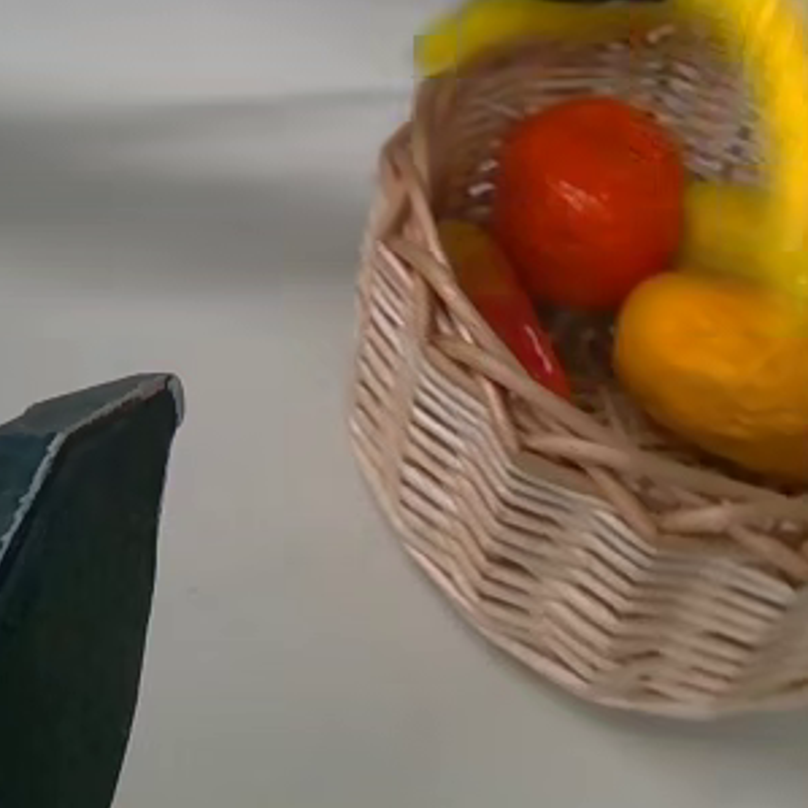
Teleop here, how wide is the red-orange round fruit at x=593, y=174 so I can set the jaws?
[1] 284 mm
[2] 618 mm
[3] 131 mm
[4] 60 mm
[4] 60 mm
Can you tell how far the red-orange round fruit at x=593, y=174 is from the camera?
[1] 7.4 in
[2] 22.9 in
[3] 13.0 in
[3] 13.0 in
